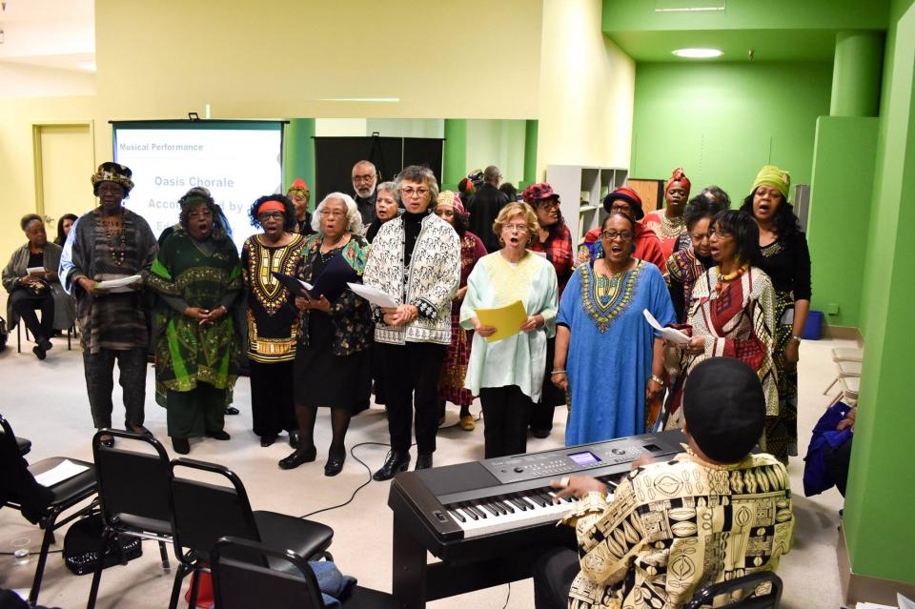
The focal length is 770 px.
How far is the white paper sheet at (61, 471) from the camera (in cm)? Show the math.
Edge pixels: (34, 477), (89, 467)
Real size ≈ 21.8 cm
Size in pixels = √((89 - 34)² + (477 - 467)²) = 56 px
Depth = focal length · real size / size in pixels = 770 · 21.8 / 56 = 299.8 cm
